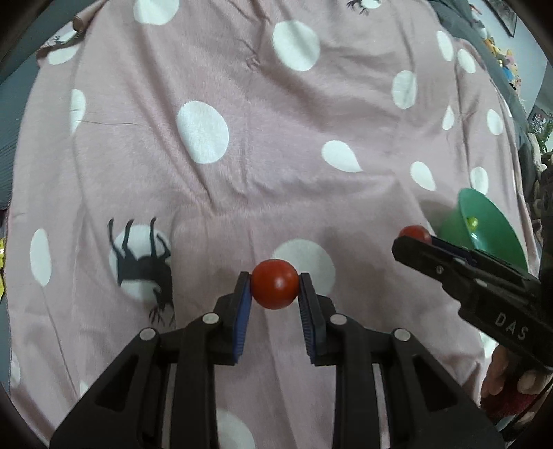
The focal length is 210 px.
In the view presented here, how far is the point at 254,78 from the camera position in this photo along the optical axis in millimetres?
210

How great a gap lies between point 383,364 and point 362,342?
0.052 feet

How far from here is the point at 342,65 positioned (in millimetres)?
209

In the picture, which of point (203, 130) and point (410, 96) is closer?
point (203, 130)

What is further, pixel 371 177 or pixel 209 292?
pixel 371 177

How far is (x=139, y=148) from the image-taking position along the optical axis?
0.166 meters

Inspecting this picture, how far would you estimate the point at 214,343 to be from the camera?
6.7cm

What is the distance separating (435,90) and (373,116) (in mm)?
176

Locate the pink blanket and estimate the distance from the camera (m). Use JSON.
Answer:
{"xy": [241, 155], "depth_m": 0.221}

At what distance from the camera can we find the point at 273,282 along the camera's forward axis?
10.4cm

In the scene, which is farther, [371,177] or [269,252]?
[371,177]

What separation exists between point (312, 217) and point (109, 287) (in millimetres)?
235

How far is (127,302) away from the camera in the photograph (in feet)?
0.500

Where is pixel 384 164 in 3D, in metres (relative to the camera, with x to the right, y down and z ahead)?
(0.184, -0.105, 0.320)

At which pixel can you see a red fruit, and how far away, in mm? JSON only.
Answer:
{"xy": [274, 288], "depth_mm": 103}

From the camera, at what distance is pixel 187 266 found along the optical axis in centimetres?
16.0

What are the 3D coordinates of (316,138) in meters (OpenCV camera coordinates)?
(0.055, -0.123, 0.276)

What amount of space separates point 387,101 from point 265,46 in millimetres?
202

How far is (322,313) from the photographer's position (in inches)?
3.25
